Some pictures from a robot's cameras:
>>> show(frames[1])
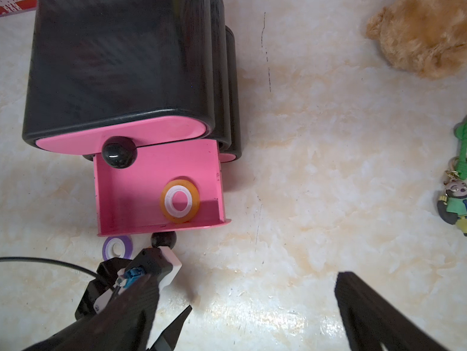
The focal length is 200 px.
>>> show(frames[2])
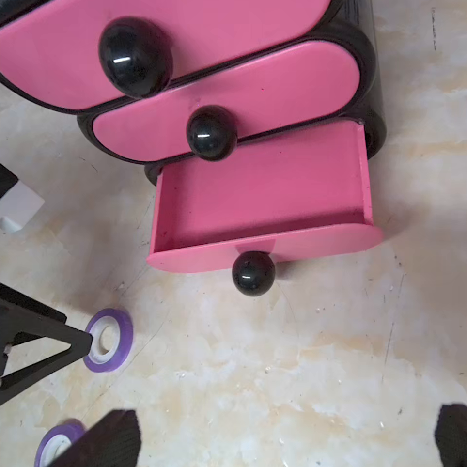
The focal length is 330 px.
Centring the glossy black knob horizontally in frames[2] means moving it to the right.
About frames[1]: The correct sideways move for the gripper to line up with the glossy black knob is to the left.
